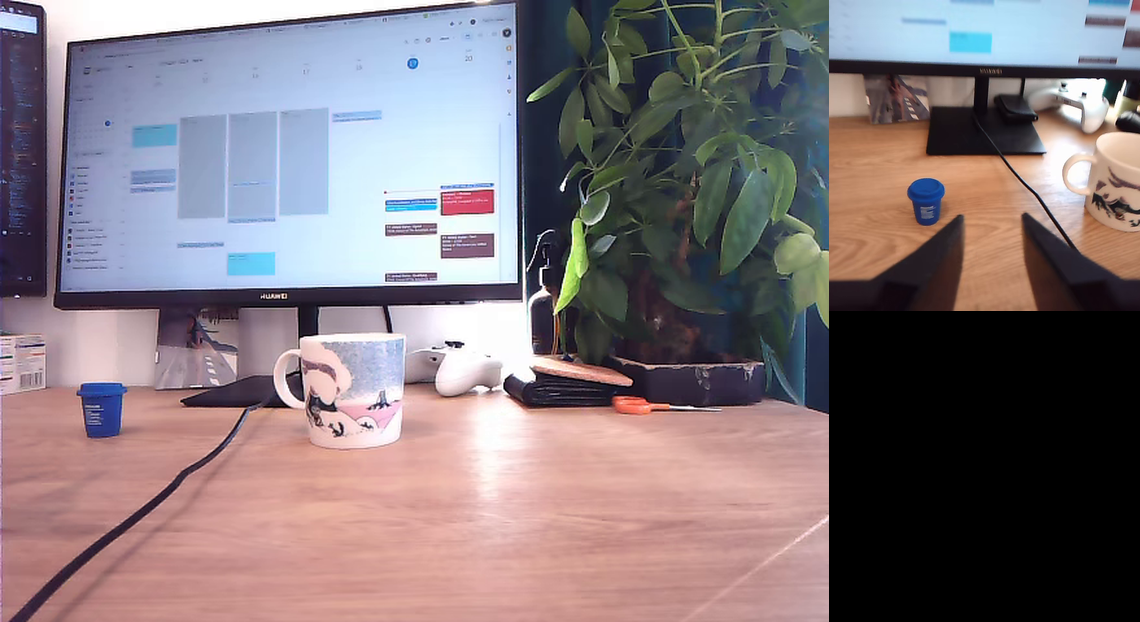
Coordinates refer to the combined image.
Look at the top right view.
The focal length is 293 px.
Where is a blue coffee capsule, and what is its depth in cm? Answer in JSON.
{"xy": [925, 201], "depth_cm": 27.2}
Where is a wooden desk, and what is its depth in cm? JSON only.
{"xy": [835, 195], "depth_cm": 33.2}
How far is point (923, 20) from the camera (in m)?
0.364
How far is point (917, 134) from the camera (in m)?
0.477
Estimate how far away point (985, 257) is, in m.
0.266
